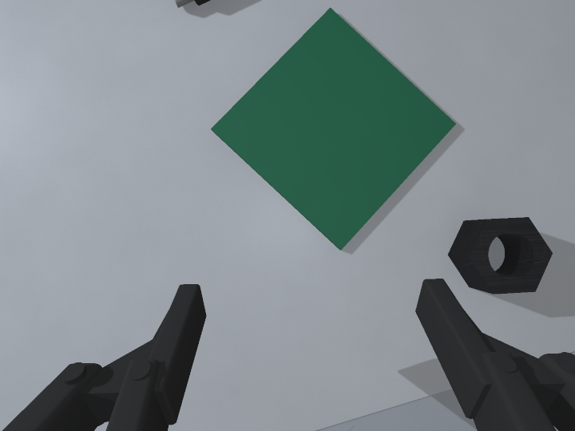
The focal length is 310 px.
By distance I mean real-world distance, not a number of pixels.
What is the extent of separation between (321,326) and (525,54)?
16.9cm

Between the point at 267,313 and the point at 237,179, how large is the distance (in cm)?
6.4

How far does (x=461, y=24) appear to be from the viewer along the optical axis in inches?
6.12

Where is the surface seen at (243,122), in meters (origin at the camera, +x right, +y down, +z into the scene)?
(-0.021, -0.044, 0.146)

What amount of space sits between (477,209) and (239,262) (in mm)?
118

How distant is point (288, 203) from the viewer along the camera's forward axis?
5.79 inches

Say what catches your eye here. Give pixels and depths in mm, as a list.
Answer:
- tile (334, 128): 147 mm
- nut (517, 255): 142 mm

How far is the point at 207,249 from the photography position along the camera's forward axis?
0.144m

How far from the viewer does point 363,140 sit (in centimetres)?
14.7

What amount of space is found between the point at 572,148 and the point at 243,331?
0.607 ft

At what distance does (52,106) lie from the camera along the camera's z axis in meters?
0.145

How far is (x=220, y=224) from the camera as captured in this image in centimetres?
14.5

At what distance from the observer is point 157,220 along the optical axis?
14.4cm

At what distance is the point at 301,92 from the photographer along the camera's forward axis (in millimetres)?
147

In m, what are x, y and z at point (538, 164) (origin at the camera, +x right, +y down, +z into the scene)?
(0.124, -0.025, 0.153)
